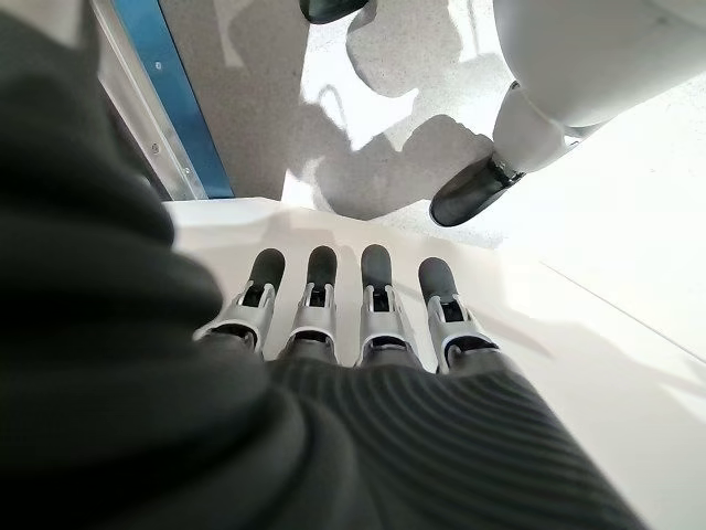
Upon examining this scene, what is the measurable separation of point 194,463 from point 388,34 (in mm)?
591

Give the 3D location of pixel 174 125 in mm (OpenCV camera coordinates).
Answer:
(-143, -135, 317)

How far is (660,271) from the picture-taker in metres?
0.489

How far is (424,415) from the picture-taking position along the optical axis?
6.2cm

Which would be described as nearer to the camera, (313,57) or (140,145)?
(140,145)

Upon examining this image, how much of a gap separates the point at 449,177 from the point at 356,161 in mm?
150

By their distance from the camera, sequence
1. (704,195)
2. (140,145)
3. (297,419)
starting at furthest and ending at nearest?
1. (704,195)
2. (140,145)
3. (297,419)

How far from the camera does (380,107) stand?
0.522 metres

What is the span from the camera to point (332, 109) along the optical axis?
1.766 ft

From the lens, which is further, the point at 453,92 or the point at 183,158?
the point at 453,92

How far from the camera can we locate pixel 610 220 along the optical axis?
488 mm

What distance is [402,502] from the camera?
49 mm

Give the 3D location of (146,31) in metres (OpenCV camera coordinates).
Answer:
(-0.143, -0.189, 0.266)

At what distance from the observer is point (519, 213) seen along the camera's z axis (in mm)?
519

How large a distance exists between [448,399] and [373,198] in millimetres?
517

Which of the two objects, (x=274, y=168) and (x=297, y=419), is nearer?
(x=297, y=419)

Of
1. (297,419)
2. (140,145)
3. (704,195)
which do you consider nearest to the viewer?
(297,419)

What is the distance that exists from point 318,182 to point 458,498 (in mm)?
556

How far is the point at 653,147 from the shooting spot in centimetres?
45.4

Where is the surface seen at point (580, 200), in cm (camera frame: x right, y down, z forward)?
(38.3, -9.9, 49.3)

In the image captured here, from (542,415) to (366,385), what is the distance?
1.32 inches

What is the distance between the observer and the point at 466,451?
5.6 cm
